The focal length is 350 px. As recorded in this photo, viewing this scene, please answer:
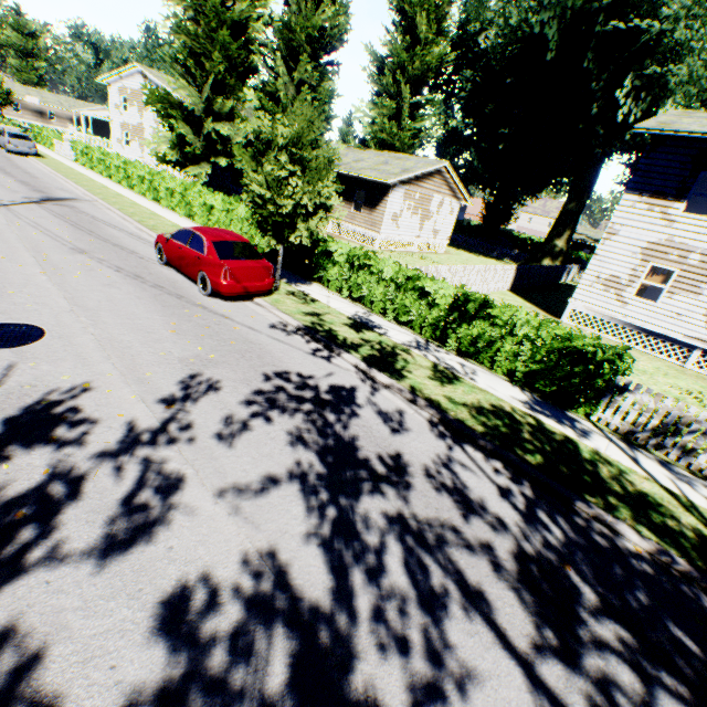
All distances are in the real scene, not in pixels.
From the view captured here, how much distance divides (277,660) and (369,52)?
117 ft

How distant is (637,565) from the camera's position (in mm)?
4934

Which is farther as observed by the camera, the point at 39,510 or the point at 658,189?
the point at 658,189

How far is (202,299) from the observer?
10.0m

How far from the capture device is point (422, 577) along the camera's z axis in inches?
160

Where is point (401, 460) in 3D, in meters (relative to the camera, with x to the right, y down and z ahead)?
(0.79, 1.75, 5.80)

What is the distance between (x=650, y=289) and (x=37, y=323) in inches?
1184

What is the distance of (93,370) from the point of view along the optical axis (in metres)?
6.11

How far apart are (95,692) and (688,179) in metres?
20.8

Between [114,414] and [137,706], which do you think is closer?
[137,706]

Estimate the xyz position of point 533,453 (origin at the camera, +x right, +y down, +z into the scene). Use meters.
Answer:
(3.35, 1.87, 6.61)

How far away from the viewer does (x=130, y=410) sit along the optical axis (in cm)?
543

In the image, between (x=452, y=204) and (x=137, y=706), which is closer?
(x=137, y=706)

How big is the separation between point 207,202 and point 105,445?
17027 millimetres

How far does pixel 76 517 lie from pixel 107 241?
12542 mm

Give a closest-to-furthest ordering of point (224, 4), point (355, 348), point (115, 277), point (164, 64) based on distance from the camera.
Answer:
point (355, 348)
point (115, 277)
point (224, 4)
point (164, 64)

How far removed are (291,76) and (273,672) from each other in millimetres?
29762

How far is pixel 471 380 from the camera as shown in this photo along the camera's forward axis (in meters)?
8.90

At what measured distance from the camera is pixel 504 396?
28.0 feet

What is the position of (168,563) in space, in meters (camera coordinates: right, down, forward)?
(-1.88, 2.13, 3.59)

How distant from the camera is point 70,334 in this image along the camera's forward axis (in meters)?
6.96

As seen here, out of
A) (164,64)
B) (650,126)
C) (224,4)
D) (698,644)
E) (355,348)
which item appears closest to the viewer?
(698,644)

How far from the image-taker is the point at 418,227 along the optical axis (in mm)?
28000
